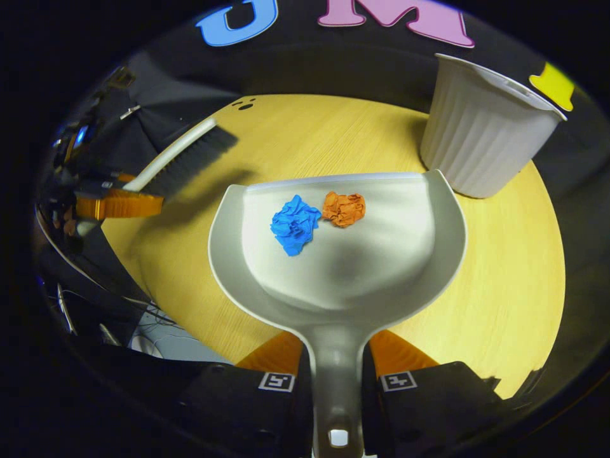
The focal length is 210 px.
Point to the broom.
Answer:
[182,160]

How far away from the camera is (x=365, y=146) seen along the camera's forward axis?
299 mm

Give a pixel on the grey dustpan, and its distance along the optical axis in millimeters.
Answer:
[366, 280], 145 millimeters

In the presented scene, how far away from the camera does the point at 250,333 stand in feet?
0.61

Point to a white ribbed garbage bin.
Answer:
[480,143]

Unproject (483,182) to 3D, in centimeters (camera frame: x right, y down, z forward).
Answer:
(22.2, -7.1, 17.7)

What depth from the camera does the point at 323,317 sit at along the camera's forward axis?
128mm

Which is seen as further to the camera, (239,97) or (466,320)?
(239,97)

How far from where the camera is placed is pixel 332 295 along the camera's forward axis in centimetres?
14.5

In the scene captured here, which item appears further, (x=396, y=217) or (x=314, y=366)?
(x=396, y=217)

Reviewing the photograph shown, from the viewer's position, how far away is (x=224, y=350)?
17.9 cm

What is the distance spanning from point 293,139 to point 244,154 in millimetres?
93

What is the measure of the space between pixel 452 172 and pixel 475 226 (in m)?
0.09

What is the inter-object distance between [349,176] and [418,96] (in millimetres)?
429

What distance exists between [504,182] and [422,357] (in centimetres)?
26.9

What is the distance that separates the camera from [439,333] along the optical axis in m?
0.15

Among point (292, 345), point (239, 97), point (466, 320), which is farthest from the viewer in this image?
point (239, 97)

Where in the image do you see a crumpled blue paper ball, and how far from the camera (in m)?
(294, 224), 0.177 m

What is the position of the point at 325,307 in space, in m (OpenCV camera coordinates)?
(0.014, 0.066, 0.140)

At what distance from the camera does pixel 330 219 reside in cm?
17.4

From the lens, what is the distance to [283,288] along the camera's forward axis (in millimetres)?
156
